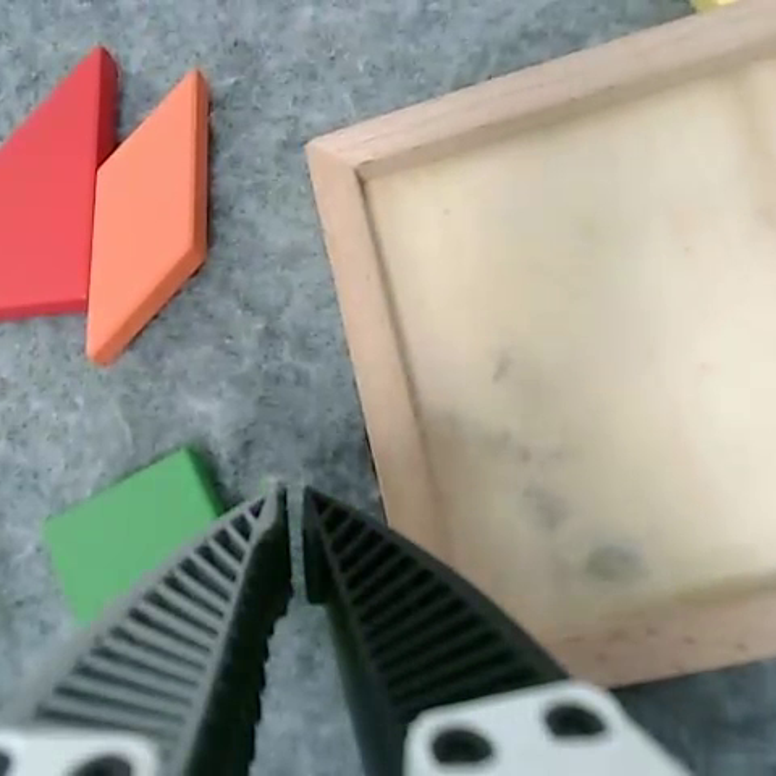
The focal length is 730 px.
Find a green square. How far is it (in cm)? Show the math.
Position in the image: (131, 526)
Edges: (54, 577), (219, 487)
Size in the image = √((219 − 54)² + (577 − 487)²) = 188 px
True size ≈ 3.7 cm
Depth = focal length × true size ÷ size in the image = 730 × 3.7 ÷ 188 = 14.4 cm
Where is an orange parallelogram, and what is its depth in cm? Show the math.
Position in the image: (151, 209)
Edges: (93, 214), (208, 222)
Size in the image = √((208 − 93)² + (222 − 214)²) = 115 px
True size ≈ 2.7 cm
Depth = focal length × true size ÷ size in the image = 730 × 2.7 ÷ 115 = 17.1 cm
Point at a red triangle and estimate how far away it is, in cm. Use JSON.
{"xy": [7, 235], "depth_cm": 17.1}
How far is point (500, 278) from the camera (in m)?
0.151
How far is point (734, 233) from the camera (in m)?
0.145
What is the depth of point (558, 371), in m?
0.145
